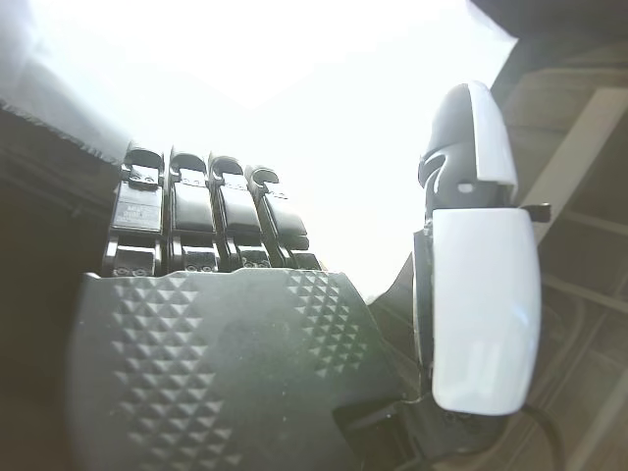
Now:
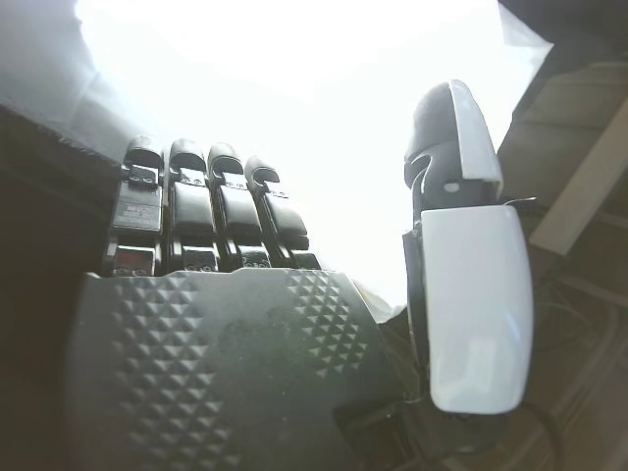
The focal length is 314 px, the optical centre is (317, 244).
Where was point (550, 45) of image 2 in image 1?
[515, 40]
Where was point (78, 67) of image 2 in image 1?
[22, 24]
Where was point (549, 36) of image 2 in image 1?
[514, 33]
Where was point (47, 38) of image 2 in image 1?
out of view
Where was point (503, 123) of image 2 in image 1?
hidden
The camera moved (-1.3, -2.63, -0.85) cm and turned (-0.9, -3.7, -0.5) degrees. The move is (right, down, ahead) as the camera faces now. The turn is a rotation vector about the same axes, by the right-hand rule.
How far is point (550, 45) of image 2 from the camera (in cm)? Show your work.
In image 1: (515, 40)
Lens distortion: too large to triangulate
Depth ~ 57.5 cm
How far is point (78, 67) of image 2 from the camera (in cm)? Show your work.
In image 1: (22, 24)
Lens distortion: too large to triangulate
Depth ~ 22.2 cm
